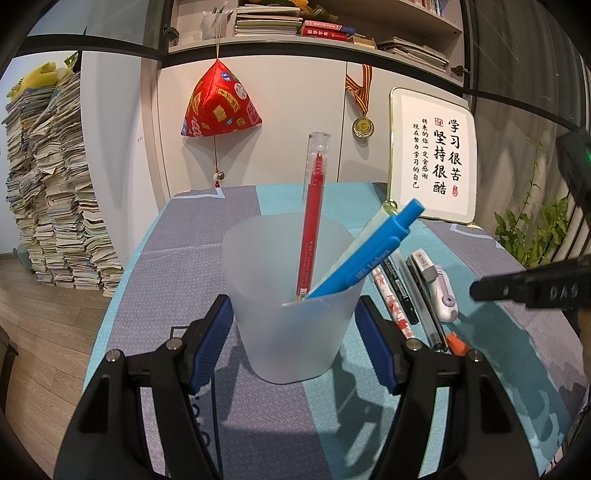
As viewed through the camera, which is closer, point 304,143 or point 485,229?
point 304,143

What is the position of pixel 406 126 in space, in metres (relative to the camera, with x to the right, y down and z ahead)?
(0.191, -0.200, 0.324)

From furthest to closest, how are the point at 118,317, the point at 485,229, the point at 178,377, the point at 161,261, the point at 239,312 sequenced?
the point at 485,229 > the point at 161,261 > the point at 118,317 > the point at 239,312 > the point at 178,377

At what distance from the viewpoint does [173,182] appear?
579mm

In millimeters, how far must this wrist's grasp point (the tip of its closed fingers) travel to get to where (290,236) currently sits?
38

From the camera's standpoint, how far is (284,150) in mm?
590

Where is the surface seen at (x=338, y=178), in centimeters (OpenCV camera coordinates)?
(12.7, -19.0, 66.7)

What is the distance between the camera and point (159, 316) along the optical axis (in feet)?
0.549

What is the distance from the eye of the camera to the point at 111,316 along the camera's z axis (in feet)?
0.507

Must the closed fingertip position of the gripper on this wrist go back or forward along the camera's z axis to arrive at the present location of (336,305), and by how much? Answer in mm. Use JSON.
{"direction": "back", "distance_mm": 39}

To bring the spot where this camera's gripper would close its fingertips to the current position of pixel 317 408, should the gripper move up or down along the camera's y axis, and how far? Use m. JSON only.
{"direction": "down", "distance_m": 0.075}

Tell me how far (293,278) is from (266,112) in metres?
0.523

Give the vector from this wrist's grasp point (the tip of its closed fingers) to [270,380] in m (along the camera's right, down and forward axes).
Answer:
(-0.018, 0.060, 0.001)

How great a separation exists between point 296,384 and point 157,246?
23.4 cm

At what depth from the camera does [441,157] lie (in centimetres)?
32.5

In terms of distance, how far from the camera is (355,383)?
13.3 cm

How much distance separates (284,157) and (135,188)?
43.6 centimetres

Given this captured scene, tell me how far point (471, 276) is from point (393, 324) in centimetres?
23.4

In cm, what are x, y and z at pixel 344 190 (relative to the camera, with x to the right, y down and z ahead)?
(9.3, -9.8, 42.5)

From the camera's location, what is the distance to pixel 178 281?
20.7 cm

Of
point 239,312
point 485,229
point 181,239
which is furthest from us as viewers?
point 485,229

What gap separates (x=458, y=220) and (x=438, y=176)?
0.090 meters

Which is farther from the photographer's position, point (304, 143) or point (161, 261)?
point (304, 143)

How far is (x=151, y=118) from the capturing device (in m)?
0.456

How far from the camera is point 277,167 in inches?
24.27

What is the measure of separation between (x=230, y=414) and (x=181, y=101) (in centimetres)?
64.5

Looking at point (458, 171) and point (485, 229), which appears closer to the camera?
point (458, 171)
